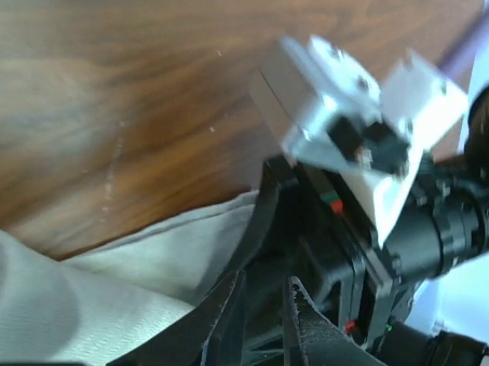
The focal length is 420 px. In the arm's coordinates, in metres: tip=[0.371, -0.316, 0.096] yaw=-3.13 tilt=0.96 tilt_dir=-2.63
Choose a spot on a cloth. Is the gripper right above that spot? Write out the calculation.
Cloth: pixel (24, 306)
Spot straight below the gripper: (129, 217)
Error right in the image ≈ -0.055 m
Error up in the image ≈ -0.009 m
Image right, in the arm's axes = (cos(yaw), sin(yaw)) = (cos(-3.13), sin(-3.13)) = (-1.000, -0.012)
Image up, in the arm's axes = (-sin(yaw), cos(yaw)) = (0.012, -1.000)
Move = error right × image right + error up × image up = -0.055 × (-1.000, -0.012) + (-0.009) × (0.012, -1.000) = (0.055, 0.010) m
Target = tip + move = (0.371, -0.316) + (0.055, 0.010) = (0.426, -0.306) m
Distance to move = √(0.055² + 0.010²) = 0.056 m
Lined up (within 0.02 m)? 0.056 ≥ 0.02, so no
